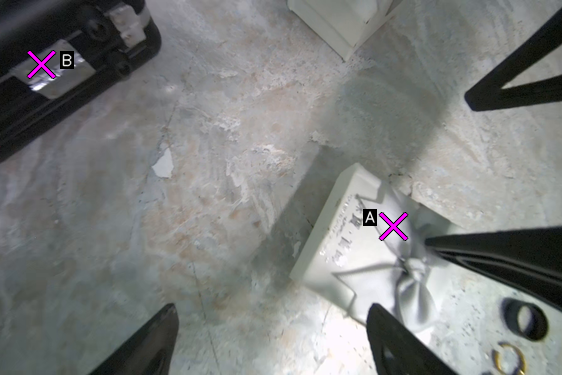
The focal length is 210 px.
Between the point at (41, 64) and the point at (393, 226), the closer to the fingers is the point at (393, 226).
